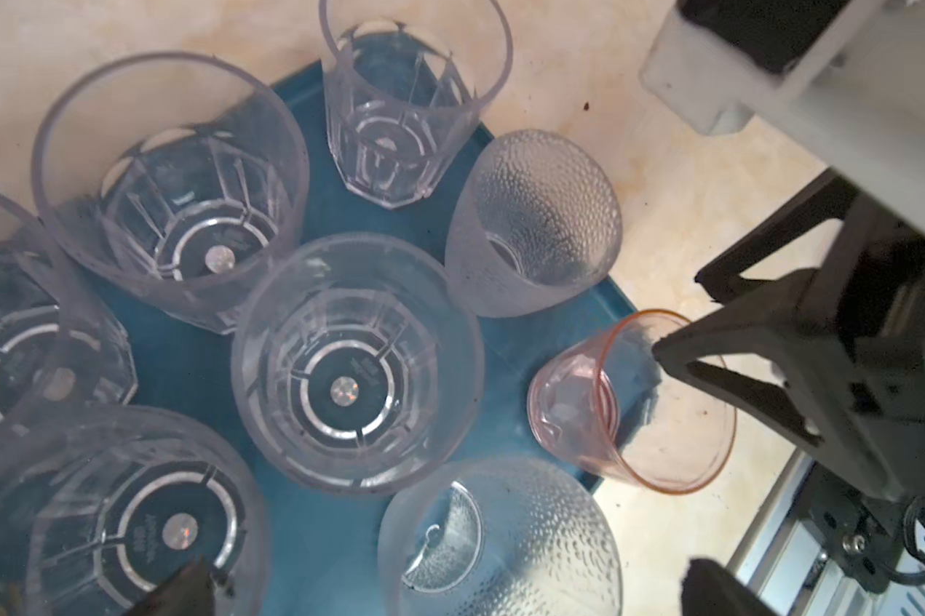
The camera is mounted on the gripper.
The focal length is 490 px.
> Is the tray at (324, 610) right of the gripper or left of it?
Left.
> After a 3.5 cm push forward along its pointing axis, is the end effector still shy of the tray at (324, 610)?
Yes.
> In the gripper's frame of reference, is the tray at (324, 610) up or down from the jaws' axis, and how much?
Down 12.8 cm.
